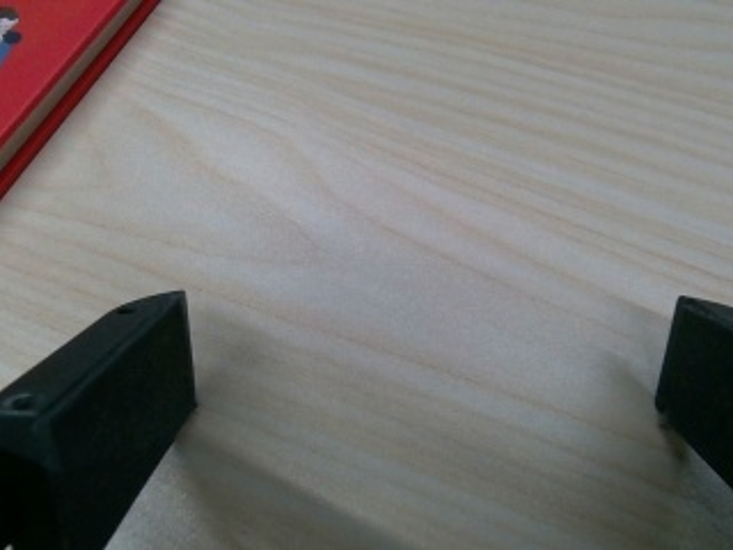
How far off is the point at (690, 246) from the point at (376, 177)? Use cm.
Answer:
I get 7.4 cm.
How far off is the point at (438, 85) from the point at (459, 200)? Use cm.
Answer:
I get 3.9 cm.
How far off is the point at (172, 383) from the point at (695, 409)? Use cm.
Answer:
I get 8.1 cm.
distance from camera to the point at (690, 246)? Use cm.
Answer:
I'd say 11.2 cm.
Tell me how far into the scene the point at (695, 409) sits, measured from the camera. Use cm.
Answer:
7.6 cm from the camera.
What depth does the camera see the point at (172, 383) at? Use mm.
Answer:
About 77 mm.
